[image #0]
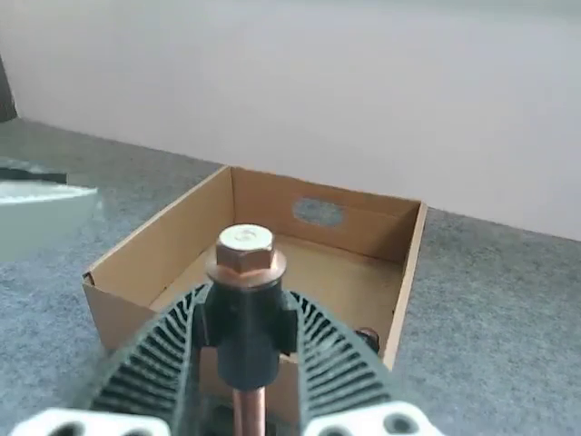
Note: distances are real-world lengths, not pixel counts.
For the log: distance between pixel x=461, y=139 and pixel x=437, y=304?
180mm
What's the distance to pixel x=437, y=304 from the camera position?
344mm
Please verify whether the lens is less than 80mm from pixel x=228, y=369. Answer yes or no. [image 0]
no
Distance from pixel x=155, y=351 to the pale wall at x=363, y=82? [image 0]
400mm
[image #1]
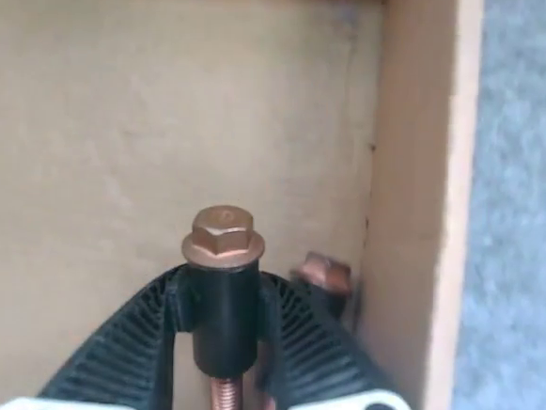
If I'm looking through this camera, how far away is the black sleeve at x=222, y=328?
113mm
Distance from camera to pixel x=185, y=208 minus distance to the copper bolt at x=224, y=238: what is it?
57mm
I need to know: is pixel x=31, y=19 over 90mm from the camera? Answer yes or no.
yes
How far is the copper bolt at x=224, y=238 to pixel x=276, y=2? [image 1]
108mm
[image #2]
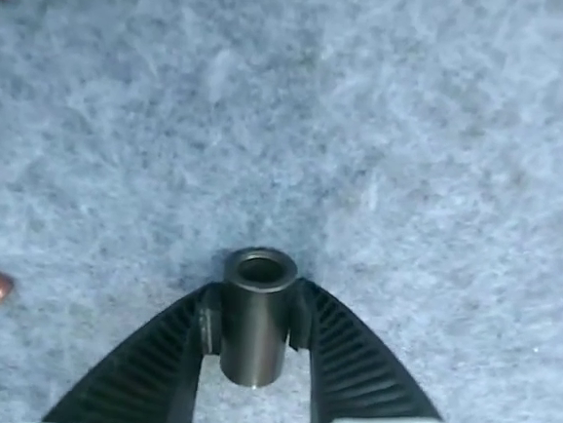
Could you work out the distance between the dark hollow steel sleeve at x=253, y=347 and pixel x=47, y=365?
82mm
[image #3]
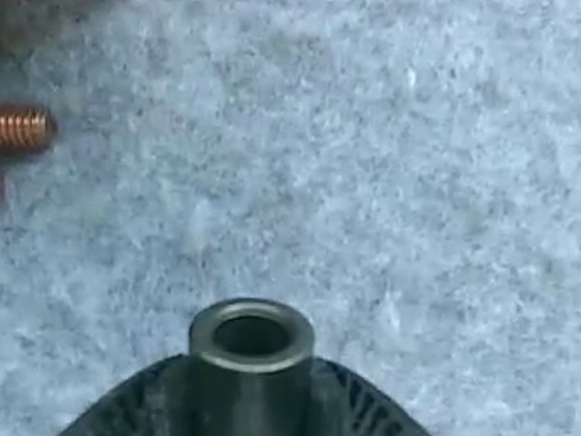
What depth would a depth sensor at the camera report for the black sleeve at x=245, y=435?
109mm
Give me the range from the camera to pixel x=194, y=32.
168mm
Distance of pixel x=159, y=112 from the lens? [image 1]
168mm
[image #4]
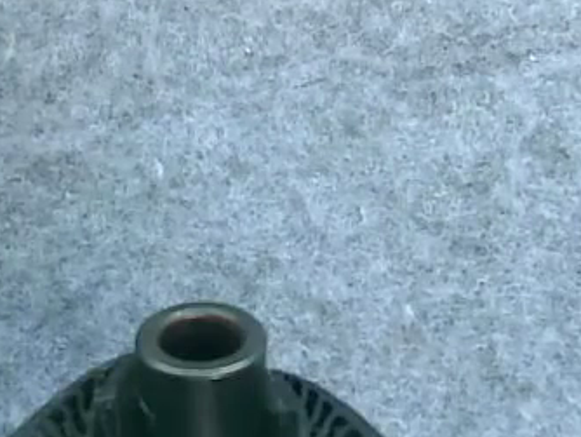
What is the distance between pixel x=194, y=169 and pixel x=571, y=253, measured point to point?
87mm
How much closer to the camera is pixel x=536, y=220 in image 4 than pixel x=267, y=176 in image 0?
217mm
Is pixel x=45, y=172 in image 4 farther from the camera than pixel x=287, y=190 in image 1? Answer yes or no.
yes
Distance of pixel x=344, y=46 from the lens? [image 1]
162mm
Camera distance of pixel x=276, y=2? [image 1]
167mm
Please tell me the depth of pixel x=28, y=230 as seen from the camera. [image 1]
168mm
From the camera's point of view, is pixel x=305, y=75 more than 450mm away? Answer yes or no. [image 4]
no
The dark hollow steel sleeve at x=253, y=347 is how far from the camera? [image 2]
113mm
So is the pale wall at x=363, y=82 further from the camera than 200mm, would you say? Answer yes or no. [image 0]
yes
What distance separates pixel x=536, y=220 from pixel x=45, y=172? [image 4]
114mm
